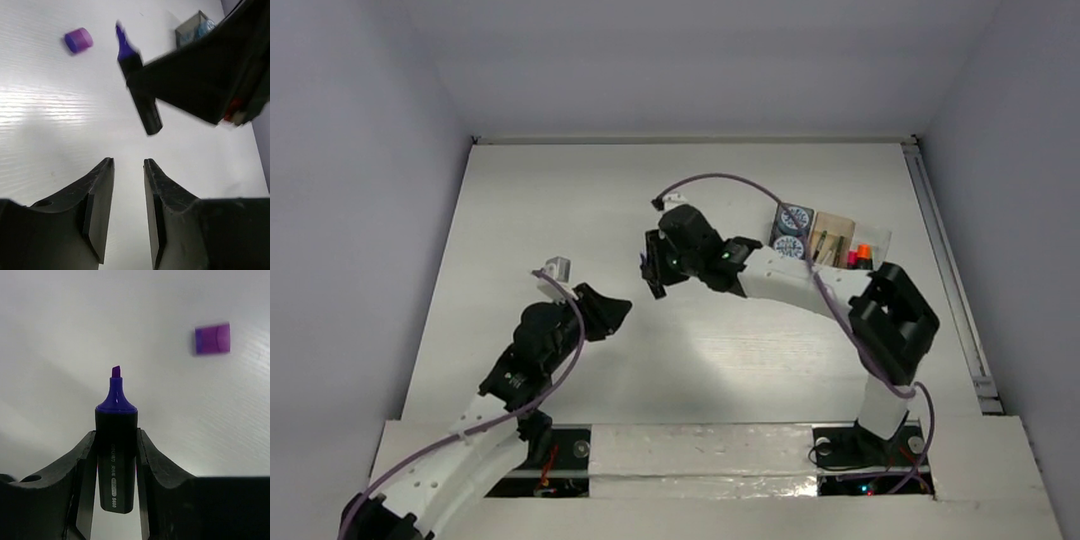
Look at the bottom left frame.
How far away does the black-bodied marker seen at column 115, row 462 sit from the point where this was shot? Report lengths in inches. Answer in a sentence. The black-bodied marker seen at column 115, row 462 sits 5.3 inches from the camera.
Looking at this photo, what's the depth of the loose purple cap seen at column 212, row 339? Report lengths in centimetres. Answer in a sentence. The loose purple cap seen at column 212, row 339 is at a depth of 19.8 centimetres.
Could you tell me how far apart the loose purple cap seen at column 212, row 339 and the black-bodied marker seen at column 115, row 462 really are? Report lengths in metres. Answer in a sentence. Measured in 3D, the distance from the loose purple cap seen at column 212, row 339 to the black-bodied marker seen at column 115, row 462 is 0.141 metres.
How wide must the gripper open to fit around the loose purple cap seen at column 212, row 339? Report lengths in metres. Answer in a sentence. To grasp the loose purple cap seen at column 212, row 339, the gripper must open about 0.029 metres.
